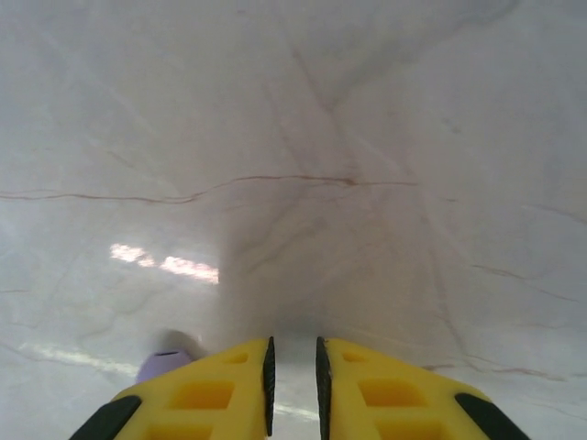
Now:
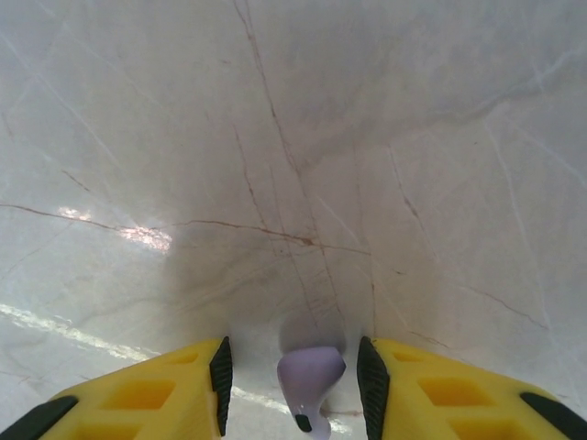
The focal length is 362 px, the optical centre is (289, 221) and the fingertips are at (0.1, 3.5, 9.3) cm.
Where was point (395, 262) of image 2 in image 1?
[444, 189]
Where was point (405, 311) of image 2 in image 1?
[464, 242]
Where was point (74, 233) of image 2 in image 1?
[125, 212]
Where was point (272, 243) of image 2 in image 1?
[315, 189]
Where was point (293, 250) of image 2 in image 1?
[337, 194]
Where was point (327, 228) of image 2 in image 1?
[368, 164]
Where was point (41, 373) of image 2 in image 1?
[112, 361]
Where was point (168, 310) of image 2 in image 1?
[222, 278]
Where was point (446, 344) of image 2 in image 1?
[518, 274]
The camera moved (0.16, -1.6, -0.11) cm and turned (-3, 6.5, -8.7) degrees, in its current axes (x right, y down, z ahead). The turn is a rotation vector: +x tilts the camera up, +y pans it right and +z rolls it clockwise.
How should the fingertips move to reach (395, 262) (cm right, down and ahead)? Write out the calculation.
Match in image 1: (444, 189)
Lens distortion: small
Without the rotation = (444, 189) rotated by (3, -6.5, 8.7) degrees = (402, 192)
Parallax in y = 192 - 262 = -70 px
Pixels from centre = 192 - 221 = -29 px
Depth = (focal length * move down - pixels from centre * move ahead) / parallax = (362 * (-1.6) - (-29) * (-0.11)) / (-70) = (-579.2 - 3.19) / (-70) = -582.39 / (-70) = 8.3 cm
Right of the camera = (x - centre x) * depth / focal length = (395 - 289) * 8.3 / 362 = 2.4 cm
Down from the camera = (y - centre y) * depth / focal length = (262 - 221) * 8.3 / 362 = 0.9 cm
Offset = (right, down, depth) - fingertips = (2.4, 0.9, 8.3) - (0.1, 3.5, 9.3) = (2.3, -2.6, -1.0) cm
Between the fingers? no
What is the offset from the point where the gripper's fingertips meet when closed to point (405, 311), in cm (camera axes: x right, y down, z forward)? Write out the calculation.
Match in image 1: (464, 242)
Lens distortion: small
Without the rotation = (464, 242) rotated by (3, -6.5, 8.7) degrees = (412, 244)
Parallax in y = 244 - 311 = -67 px
Pixels from centre = 244 - 221 = 23 px
Depth = (focal length * move down - pixels from centre * move ahead) / parallax = (362 * (-1.6) - 23 * (-0.11)) / (-67) = (-579.2 - (-2.53)) / (-67) = -576.67 / (-67) = 8.6 cm
Right of the camera = (x - centre x) * depth / focal length = (405 - 289) * 8.6 / 362 = 2.8 cm
Down from the camera = (y - centre y) * depth / focal length = (311 - 221) * 8.6 / 362 = 2.1 cm
Offset = (right, down, depth) - fingertips = (2.8, 2.1, 8.6) - (0.1, 3.5, 9.3) = (2.7, -1.4, -0.7) cm
Between the fingers? maybe
